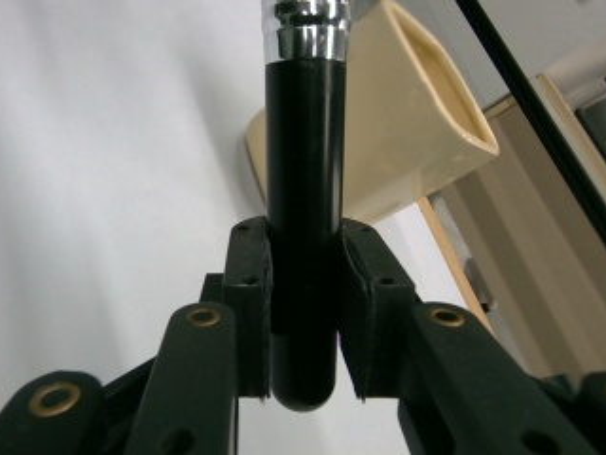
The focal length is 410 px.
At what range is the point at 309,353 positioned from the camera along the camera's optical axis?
87 millimetres

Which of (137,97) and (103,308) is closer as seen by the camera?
(103,308)

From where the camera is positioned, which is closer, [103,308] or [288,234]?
[288,234]

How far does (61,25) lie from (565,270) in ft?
4.57

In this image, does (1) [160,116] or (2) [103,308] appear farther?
(1) [160,116]

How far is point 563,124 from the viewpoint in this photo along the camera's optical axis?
123.0 cm

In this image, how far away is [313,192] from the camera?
0.08 metres

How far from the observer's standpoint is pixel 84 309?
0.14 m

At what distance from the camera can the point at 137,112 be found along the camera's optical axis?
0.20 meters

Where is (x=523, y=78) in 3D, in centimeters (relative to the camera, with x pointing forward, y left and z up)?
(105.5, -53.8, 36.5)

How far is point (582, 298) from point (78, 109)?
55.09 inches

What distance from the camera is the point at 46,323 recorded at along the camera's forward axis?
0.13 metres

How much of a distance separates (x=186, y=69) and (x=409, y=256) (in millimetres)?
227

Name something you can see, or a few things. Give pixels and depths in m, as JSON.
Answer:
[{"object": "cup", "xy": [406, 122], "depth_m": 0.181}, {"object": "handle", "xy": [302, 190], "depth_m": 0.077}]

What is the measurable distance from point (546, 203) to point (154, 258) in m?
1.36

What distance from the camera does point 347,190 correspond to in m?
0.21

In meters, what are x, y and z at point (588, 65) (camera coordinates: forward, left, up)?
(1.376, -0.895, 0.512)

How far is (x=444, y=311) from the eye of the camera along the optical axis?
0.07m
